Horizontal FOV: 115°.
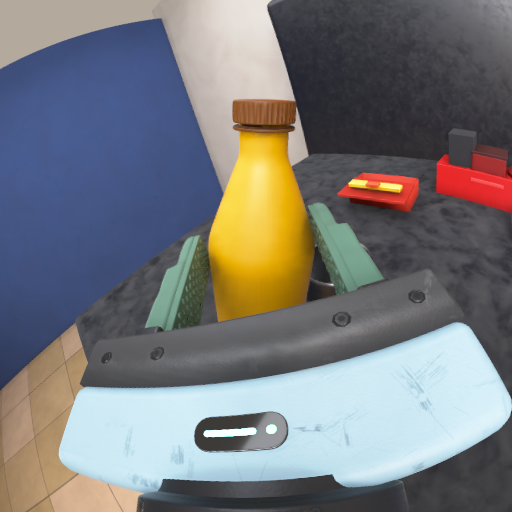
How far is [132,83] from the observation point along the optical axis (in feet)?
5.915

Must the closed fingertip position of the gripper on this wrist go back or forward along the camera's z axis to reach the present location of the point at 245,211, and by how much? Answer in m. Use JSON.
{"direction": "back", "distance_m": 0.033}

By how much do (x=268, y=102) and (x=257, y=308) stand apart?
0.104 metres

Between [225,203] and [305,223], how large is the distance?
0.140ft

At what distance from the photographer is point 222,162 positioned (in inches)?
101.02

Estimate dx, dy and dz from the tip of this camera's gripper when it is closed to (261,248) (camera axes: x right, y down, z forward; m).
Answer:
(0.002, 0.010, -0.031)

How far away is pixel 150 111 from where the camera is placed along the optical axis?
2.025 metres

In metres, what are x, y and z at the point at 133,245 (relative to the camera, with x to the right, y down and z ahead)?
(-1.184, -0.101, 2.274)

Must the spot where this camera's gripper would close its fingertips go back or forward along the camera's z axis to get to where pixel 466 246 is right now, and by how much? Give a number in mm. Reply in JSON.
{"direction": "forward", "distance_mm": 254}

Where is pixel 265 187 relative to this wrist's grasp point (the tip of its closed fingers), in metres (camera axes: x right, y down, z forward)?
(0.004, -0.018, -0.038)

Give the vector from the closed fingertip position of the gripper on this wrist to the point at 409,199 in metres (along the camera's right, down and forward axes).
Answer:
(0.378, -0.126, 0.389)

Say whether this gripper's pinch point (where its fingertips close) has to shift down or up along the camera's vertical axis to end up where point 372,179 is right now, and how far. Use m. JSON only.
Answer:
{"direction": "up", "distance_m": 0.199}

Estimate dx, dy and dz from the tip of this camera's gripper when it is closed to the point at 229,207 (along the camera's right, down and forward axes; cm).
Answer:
(-1.4, -1.1, -2.8)

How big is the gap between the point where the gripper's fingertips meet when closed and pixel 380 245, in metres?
0.434

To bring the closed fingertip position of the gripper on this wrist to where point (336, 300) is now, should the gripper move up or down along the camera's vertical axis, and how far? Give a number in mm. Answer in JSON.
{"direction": "down", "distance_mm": 25}

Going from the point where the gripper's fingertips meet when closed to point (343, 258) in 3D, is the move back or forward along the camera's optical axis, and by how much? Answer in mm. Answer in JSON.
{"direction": "back", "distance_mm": 57}

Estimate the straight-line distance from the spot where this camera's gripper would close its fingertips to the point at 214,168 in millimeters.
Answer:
2786

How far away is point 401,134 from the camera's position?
0.995 m

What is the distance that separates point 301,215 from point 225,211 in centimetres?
3.9

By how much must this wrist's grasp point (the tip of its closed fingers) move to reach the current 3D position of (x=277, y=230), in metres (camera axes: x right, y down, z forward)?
(0.010, 0.001, -0.032)
